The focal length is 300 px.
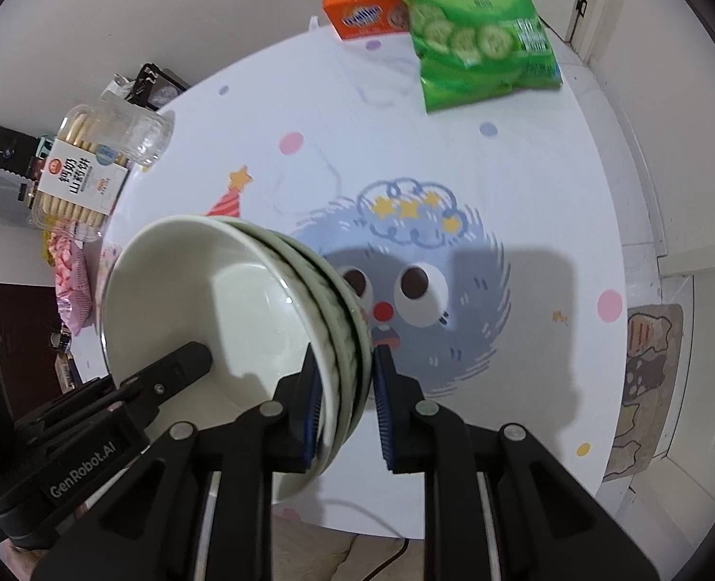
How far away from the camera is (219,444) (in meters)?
0.065

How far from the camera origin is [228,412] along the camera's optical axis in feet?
0.439

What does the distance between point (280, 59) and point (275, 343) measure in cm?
31.1

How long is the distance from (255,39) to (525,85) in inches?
37.17

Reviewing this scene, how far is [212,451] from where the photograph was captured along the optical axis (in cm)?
6.2

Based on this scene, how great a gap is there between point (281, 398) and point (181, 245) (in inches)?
3.07

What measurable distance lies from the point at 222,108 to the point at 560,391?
43.1 centimetres

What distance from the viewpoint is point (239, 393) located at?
5.40 inches

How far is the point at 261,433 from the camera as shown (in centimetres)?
6.6

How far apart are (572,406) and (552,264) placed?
109 millimetres

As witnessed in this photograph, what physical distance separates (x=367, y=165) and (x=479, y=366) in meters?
0.172

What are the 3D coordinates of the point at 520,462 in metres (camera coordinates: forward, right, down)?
(0.054, 0.040, 0.042)

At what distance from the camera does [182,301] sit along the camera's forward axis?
129 millimetres

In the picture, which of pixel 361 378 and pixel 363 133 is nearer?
pixel 361 378

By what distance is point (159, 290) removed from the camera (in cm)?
11.7

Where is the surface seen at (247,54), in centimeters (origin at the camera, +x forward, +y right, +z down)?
(72.0, -37.7, -81.9)

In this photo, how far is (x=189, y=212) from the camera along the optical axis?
0.894ft

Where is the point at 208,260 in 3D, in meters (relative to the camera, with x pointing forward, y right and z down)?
(0.124, -0.070, -0.013)

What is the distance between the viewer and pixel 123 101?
0.713 feet

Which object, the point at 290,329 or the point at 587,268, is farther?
the point at 587,268

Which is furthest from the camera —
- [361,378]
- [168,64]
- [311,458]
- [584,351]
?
[168,64]

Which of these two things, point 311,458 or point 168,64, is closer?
point 311,458

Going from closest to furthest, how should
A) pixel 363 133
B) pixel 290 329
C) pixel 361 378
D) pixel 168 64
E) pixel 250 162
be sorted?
pixel 361 378
pixel 290 329
pixel 363 133
pixel 250 162
pixel 168 64
